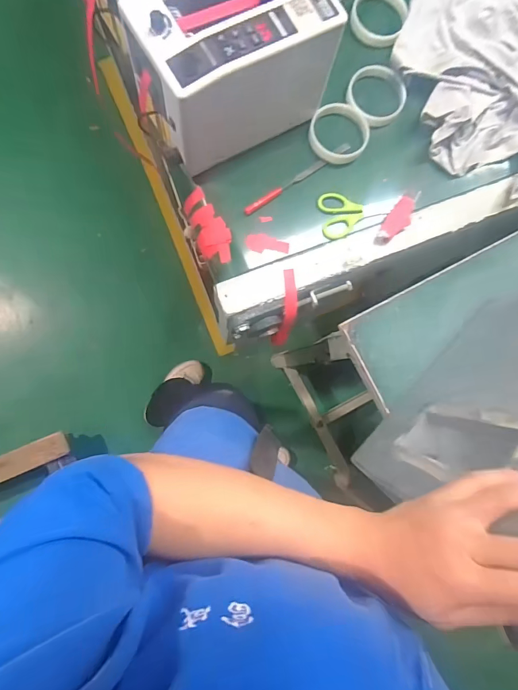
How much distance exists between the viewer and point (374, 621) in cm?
22.3

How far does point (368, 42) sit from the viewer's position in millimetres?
563

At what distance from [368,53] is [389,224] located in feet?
0.88

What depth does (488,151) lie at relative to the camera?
57.2 cm

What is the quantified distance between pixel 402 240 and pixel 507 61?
315mm

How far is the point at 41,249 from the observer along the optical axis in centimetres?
151.7

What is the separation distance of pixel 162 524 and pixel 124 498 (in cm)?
3.2

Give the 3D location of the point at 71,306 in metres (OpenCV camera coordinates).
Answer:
(-0.769, -0.157, 1.582)

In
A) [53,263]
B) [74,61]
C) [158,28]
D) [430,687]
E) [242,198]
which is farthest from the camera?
[53,263]

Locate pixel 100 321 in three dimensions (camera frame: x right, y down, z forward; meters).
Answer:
(-0.671, -0.101, 1.628)

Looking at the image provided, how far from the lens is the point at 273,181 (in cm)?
53.0

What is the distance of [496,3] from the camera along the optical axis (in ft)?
1.76

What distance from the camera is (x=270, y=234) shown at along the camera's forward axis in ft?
1.74

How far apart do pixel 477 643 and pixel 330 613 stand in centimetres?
28.2

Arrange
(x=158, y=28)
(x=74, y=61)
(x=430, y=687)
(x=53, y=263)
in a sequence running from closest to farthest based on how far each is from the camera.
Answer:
(x=430, y=687)
(x=158, y=28)
(x=74, y=61)
(x=53, y=263)

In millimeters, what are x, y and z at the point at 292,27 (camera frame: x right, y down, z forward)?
(35, -332, 403)

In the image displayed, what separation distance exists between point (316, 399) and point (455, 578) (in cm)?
102.6

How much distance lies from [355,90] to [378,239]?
21.8cm

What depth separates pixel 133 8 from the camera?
0.39 metres

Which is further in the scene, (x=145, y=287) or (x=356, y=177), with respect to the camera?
(x=145, y=287)

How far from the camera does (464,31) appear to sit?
1.820 ft

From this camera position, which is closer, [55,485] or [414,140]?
[55,485]

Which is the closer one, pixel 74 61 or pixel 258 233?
pixel 258 233
